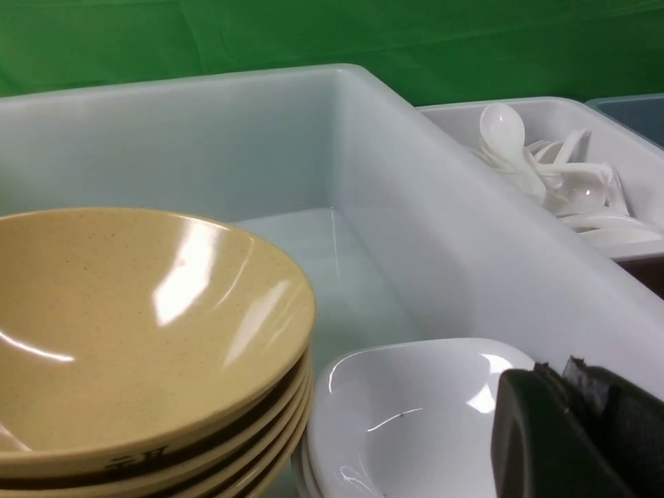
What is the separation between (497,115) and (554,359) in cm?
37.6

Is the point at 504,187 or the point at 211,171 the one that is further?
the point at 211,171

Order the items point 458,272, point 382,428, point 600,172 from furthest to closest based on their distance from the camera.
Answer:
point 600,172 > point 458,272 > point 382,428

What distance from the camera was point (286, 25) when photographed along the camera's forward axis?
61.3cm

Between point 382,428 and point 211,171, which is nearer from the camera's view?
point 382,428

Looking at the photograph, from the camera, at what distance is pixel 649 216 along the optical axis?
1.758 feet

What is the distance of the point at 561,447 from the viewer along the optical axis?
0.289 ft

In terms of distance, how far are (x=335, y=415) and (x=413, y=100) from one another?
1.470ft

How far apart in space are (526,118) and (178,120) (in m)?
0.362

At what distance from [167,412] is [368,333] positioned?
19.7 cm

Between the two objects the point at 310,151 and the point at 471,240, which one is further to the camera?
the point at 310,151

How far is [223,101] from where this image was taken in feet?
1.929

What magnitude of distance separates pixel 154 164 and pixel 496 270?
1.177ft

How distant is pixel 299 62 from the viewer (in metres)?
0.635

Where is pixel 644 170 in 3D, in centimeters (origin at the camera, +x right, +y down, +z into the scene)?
(27.1, -6.8, 55.1)

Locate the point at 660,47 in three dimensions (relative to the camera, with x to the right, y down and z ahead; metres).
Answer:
(0.355, -0.218, 0.691)

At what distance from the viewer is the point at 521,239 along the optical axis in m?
0.356

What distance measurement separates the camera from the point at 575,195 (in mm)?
559

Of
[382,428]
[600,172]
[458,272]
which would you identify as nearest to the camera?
[382,428]

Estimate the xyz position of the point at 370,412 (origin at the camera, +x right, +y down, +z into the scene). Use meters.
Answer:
(0.020, 0.085, 0.325)

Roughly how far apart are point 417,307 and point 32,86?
0.422 meters

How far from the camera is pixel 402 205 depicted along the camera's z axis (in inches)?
20.16

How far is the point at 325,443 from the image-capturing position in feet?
0.967
